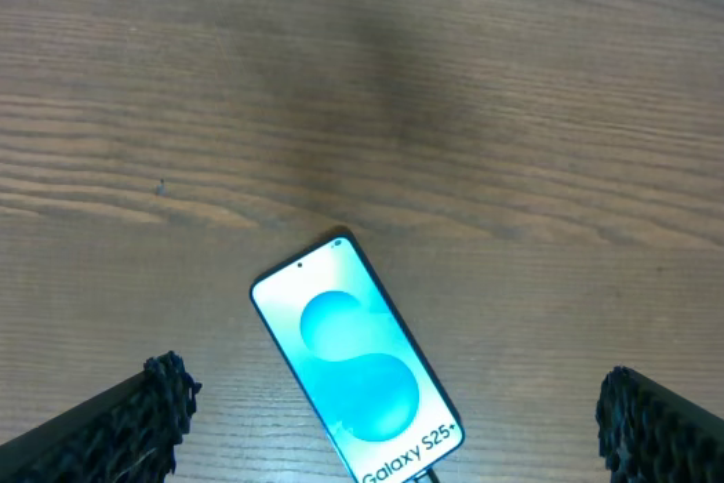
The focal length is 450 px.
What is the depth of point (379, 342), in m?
0.29
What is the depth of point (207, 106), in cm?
30.6
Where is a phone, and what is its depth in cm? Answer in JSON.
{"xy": [381, 402], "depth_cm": 28.3}
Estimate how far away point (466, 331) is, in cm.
30.4
